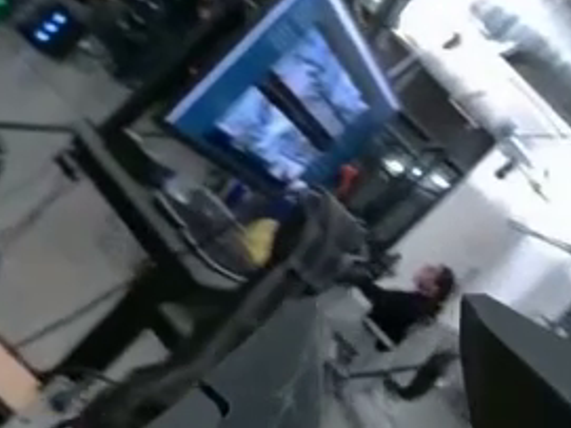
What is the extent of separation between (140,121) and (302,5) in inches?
15.54

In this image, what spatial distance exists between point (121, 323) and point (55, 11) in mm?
4293

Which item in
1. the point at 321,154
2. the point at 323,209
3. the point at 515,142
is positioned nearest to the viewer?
the point at 323,209

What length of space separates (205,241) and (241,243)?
133 mm

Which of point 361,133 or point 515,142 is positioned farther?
point 515,142

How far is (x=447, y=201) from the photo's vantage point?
17.121 feet

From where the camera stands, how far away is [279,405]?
0.071 m

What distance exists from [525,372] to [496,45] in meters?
5.046

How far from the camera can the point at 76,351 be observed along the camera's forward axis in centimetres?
126.0

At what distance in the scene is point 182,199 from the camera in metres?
1.382

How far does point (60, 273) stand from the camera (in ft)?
10.629

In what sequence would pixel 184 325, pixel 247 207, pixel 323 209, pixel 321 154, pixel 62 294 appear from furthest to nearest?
pixel 62 294
pixel 321 154
pixel 247 207
pixel 184 325
pixel 323 209

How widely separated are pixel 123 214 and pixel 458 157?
13.986 ft

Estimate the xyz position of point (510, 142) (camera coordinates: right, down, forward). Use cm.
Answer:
(173.0, -55.1, 514.2)

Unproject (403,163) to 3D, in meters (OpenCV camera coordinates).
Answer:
(0.908, -0.390, 5.203)

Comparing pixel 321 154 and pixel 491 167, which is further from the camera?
pixel 491 167

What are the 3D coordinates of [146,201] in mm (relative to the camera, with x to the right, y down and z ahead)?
(-259, -25, 1296)

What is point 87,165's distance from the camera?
1328 mm

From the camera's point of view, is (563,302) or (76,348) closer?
(76,348)

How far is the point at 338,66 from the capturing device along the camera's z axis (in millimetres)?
1494

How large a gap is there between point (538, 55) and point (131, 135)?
393.7cm

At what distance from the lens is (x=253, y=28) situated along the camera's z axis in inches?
49.06

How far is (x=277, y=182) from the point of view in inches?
66.00
